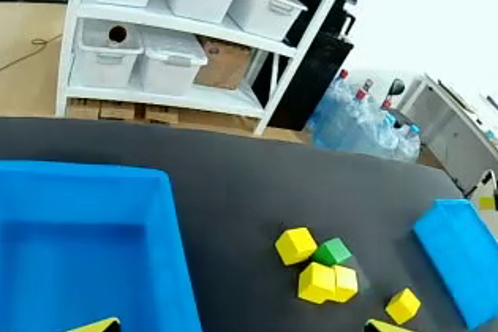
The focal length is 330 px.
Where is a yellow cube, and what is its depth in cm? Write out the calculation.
Position in the image: (294, 244)
Endpoints: (278, 253), (312, 236)
Span in the image = sqrt((312 - 278)**2 + (253 - 236)**2) = 38 px
Actual span ~ 4.4 cm
Depth = focal length * actual span / span in the image = 330 * 4.4 / 38 = 38.2 cm
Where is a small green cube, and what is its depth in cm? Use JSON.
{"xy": [332, 252], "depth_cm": 37.8}
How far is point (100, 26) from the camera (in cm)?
119.7
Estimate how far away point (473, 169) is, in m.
2.54
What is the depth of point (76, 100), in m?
1.46
